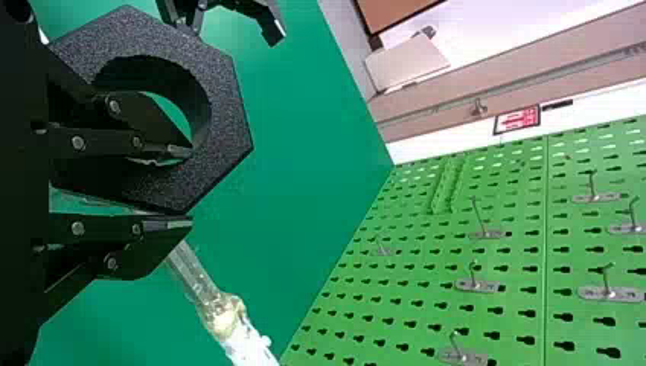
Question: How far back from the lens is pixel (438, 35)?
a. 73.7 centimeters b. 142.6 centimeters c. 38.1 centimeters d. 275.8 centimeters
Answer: d.

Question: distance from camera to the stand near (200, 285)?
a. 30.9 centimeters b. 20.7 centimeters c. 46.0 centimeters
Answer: a.

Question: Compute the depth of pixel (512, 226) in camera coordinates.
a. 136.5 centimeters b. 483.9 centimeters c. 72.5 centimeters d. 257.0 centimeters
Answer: c.

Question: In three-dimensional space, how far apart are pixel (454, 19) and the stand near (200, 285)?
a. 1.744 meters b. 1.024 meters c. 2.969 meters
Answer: c.

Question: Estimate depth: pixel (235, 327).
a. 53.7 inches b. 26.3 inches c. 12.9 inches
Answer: c.

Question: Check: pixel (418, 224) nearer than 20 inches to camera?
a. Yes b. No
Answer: b.

